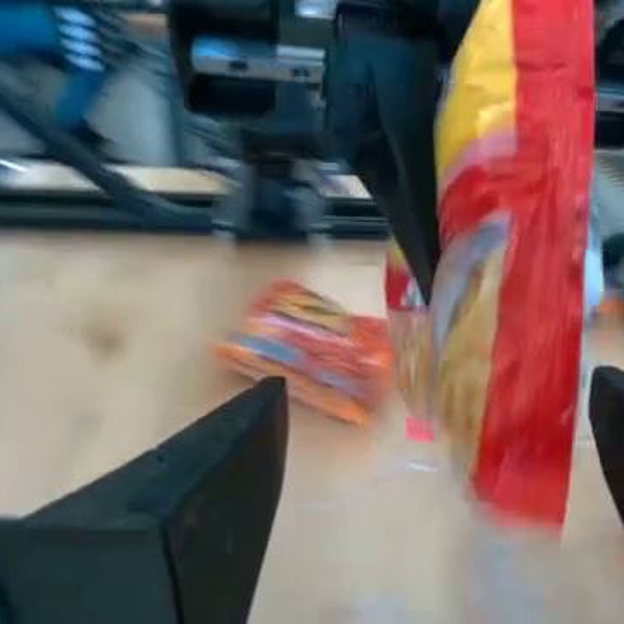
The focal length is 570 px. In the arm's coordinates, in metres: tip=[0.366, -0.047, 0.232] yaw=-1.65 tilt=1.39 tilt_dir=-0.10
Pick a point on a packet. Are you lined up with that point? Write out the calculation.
Packet: pixel (517, 260)
Going straight down, the gripper lands: below the image
Error right in the image ≈ 0.014 m
Error up in the image ≈ 0.014 m
Image right, in the arm's axes = (cos(yaw), sin(yaw)) = (cos(-1.65), sin(-1.65)) = (-0.079, -0.997)
Image up, in the arm's axes = (-sin(yaw), cos(yaw)) = (0.997, -0.079)
Move = error right × image right + error up × image up = 0.014 × (-0.079, -0.997) + 0.014 × (0.997, -0.079) = (0.013, -0.015) m
New position = tip + move = (0.366, -0.047) + (0.013, -0.015) = (0.379, -0.062) m
Distance to move = √(0.013² + (-0.015)²) = 0.01985 m
Lined up (within 0.02 m)? 0.01985 < 0.02, so yes
